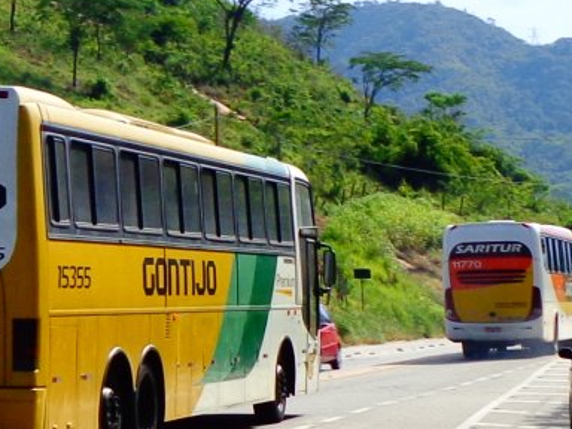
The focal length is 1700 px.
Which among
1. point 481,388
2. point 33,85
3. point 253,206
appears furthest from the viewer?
point 33,85

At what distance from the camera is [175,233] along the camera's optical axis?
1858 centimetres

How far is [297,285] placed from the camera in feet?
77.6

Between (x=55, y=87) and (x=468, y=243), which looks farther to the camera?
(x=55, y=87)

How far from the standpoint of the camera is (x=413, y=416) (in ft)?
79.1

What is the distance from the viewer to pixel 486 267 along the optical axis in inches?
1836

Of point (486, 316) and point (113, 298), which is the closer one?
point (113, 298)

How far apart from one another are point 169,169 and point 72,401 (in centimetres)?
389

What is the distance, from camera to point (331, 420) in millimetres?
23178

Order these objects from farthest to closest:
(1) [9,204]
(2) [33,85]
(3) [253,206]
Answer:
(2) [33,85], (3) [253,206], (1) [9,204]

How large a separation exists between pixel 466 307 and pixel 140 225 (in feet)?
98.9

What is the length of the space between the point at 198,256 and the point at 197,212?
1.68 feet

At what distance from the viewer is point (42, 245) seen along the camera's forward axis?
48.6 ft

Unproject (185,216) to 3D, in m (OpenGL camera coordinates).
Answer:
(-1.12, -0.03, -18.94)

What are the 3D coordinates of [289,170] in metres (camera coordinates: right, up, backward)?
(0.05, 0.61, -23.38)

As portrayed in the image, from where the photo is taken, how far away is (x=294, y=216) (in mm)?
23433

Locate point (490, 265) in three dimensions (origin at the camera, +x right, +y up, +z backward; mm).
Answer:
(5588, -1402, -46605)

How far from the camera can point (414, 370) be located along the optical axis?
40.0m

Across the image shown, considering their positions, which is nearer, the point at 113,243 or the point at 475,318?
the point at 113,243

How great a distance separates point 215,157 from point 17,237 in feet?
18.6

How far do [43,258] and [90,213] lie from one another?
54.8 inches

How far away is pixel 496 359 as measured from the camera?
47.0 m

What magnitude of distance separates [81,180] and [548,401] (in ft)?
45.6
